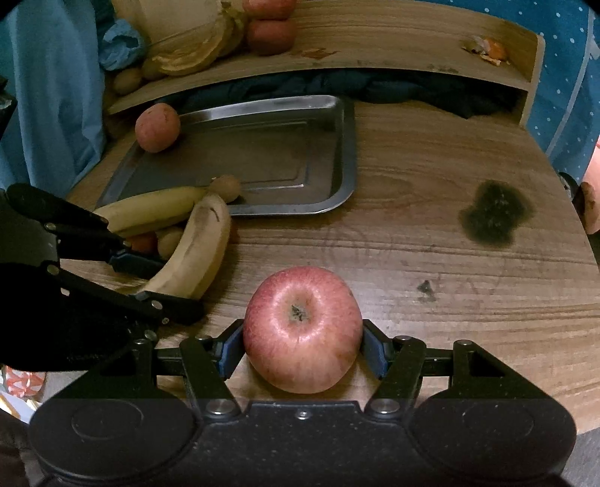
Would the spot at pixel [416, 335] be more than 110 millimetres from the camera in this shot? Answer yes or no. yes
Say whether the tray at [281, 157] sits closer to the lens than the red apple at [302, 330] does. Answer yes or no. no
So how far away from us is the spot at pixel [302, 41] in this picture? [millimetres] Estimated at 317 millimetres.
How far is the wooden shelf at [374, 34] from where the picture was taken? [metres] Maybe 0.298 metres.
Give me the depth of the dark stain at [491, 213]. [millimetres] Depth: 199 millimetres.
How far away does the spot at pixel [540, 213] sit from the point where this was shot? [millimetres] That's 189 millimetres.
